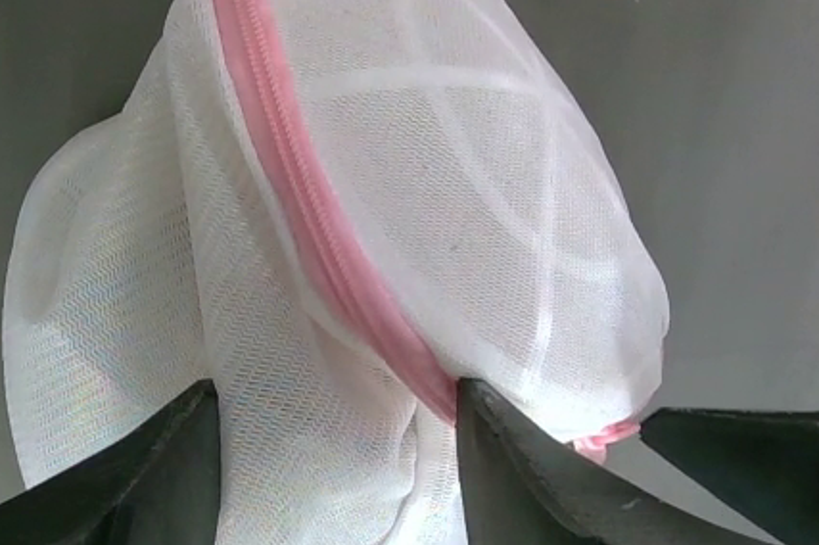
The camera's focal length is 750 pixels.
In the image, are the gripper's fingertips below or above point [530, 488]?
above
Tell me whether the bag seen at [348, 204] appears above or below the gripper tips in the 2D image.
above
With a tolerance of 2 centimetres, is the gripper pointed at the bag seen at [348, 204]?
no
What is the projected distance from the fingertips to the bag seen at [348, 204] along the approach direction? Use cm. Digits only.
1.6
